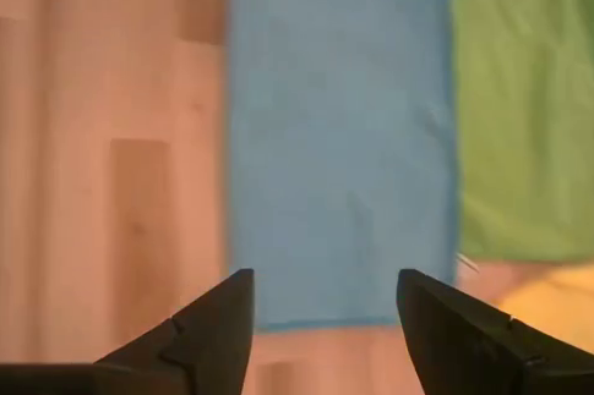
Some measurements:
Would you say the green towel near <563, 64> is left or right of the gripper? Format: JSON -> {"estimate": "right"}
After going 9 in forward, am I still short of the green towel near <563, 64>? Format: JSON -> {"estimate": true}
